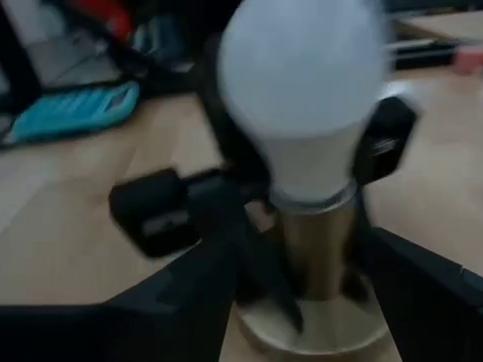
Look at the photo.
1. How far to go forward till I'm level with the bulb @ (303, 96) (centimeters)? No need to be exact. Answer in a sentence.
The along-axis distance from the fingertips to the bulb @ (303, 96) works out to 1cm.
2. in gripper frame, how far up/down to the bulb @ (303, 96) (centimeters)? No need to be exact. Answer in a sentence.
In the gripper's frame, the vertical correction needed to align with the bulb @ (303, 96) is 4cm up.
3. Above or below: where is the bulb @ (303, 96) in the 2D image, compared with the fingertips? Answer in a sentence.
In the 2D image, the bulb @ (303, 96) is above the fingertips.
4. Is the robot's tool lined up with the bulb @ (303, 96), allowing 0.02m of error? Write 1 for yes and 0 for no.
0
